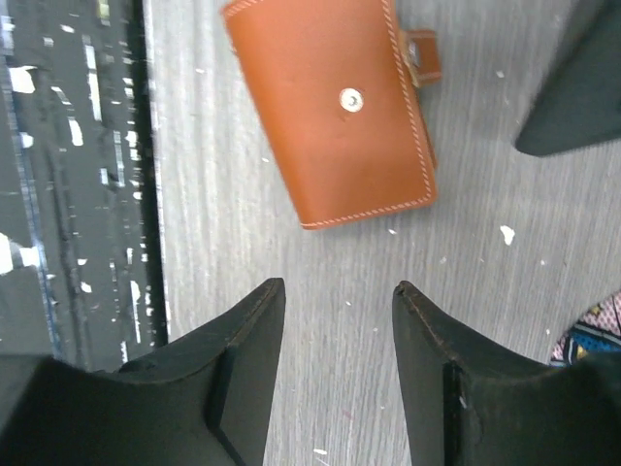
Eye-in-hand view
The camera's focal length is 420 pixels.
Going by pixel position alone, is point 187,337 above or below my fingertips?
below
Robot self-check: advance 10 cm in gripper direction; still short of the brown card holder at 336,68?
no
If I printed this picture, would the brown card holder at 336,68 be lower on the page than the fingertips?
no
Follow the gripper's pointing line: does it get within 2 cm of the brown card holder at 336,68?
no
